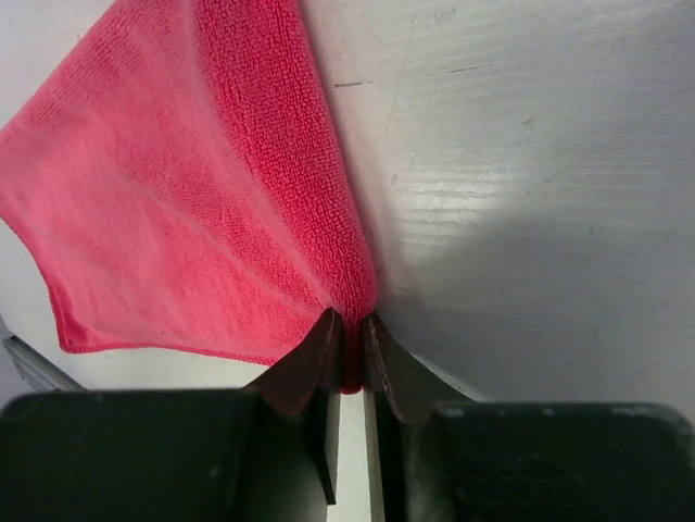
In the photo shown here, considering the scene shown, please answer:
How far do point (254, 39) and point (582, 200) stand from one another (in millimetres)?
95

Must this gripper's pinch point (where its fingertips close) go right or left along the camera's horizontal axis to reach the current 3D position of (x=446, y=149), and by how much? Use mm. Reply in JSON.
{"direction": "right", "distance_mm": 25}

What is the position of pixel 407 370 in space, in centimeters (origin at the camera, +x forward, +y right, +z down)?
(9.1, 1.1, 2.2)

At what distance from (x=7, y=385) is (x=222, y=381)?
0.66 metres

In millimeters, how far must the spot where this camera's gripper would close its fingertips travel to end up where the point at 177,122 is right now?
95

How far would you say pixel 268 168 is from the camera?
0.421ft

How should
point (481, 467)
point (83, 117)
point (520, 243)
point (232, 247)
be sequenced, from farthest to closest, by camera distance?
point (83, 117)
point (232, 247)
point (520, 243)
point (481, 467)

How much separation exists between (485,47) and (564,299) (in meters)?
0.06

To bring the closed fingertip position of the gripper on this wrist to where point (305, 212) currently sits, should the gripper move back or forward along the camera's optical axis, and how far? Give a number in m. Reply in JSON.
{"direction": "back", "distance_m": 0.020}

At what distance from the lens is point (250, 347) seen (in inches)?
7.35

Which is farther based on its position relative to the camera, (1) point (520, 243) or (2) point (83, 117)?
(2) point (83, 117)

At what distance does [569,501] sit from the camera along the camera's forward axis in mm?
29

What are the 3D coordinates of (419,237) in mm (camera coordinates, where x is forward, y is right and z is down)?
(125, 18, -9)

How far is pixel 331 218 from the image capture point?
0.13 meters

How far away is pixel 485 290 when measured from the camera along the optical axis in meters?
0.12

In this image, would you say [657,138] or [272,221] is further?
[272,221]

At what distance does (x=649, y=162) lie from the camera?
3.33 inches

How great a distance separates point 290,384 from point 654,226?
3.20 inches

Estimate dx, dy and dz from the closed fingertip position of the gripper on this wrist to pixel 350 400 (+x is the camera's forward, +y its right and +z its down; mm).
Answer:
(26, -1, 37)

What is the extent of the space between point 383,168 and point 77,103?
0.15 metres

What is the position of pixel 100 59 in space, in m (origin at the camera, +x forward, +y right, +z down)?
(0.161, -0.097, -0.079)

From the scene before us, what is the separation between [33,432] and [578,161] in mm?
101

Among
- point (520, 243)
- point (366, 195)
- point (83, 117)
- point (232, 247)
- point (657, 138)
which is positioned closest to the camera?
point (657, 138)

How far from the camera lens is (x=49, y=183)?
9.69 inches

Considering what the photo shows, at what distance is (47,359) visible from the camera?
1.819ft

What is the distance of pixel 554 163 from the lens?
0.10m

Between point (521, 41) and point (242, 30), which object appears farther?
point (242, 30)
